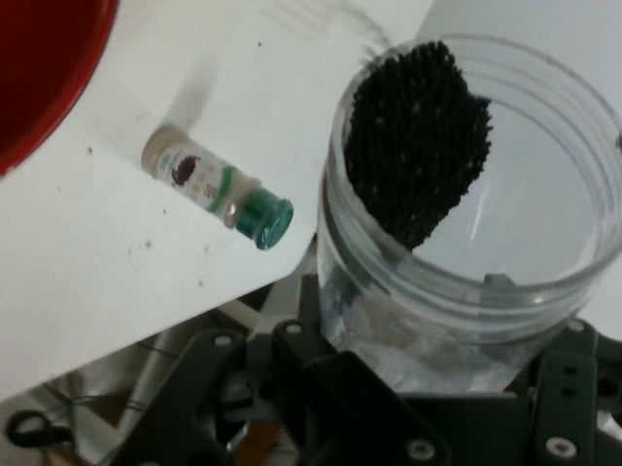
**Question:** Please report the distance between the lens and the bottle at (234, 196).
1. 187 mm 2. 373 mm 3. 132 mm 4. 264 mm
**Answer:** 2

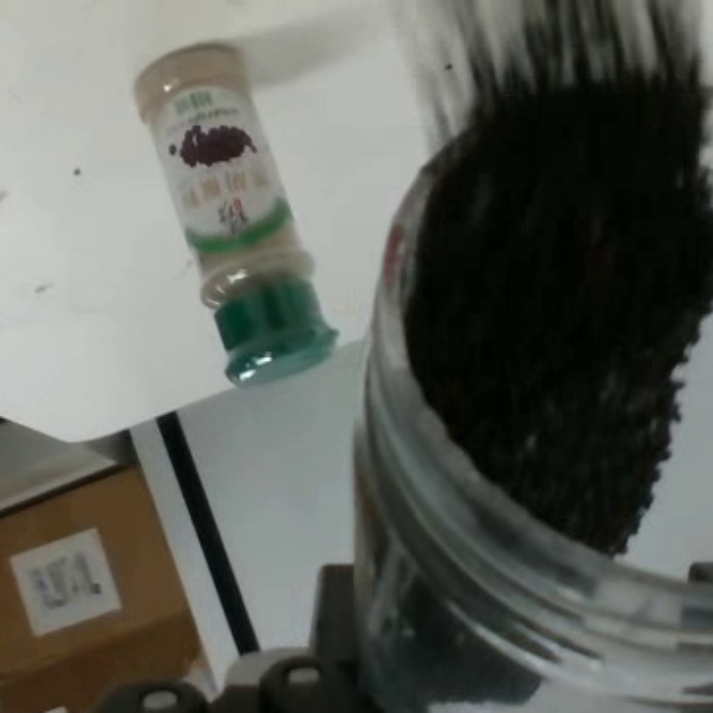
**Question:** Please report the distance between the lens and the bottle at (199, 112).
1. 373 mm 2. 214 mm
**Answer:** 1

